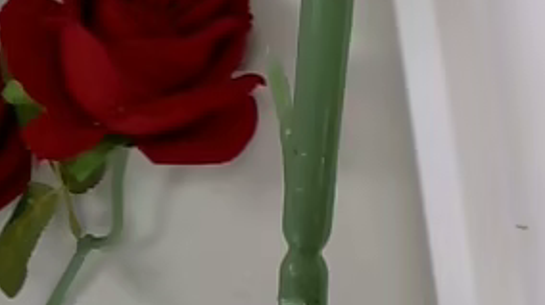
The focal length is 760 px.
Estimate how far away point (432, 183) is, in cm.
22.0
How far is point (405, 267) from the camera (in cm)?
27.2
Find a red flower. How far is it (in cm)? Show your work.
Position in the image: (156, 48)
Edges: (4, 53), (244, 53)
Size in the image = 244 - 4 = 240 px
Real size: about 8.2 cm
Depth = focal length * real size / size in the image = 760 * 8.2 / 240 = 26.0 cm
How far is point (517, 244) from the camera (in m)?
0.235
